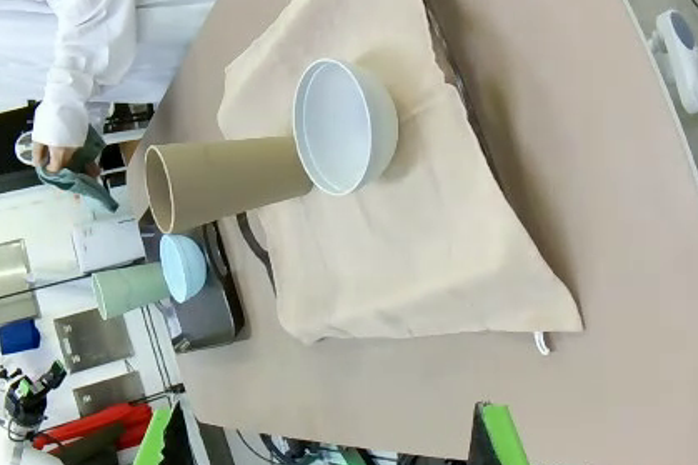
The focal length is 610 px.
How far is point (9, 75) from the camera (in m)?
0.946
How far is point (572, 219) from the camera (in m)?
0.381
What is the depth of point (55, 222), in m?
4.375
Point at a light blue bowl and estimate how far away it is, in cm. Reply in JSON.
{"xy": [182, 254], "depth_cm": 93.4}
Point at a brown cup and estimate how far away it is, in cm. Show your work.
Position in the image: (200, 184)
Opposite edges: (222, 143), (232, 213)
Size in pixels = √((232 − 222)² + (213 − 143)²) = 71 px
Physical size ≈ 6.9 cm
Depth = focal length × physical size / size in pixels = 610 × 6.9 / 71 = 59.3 cm
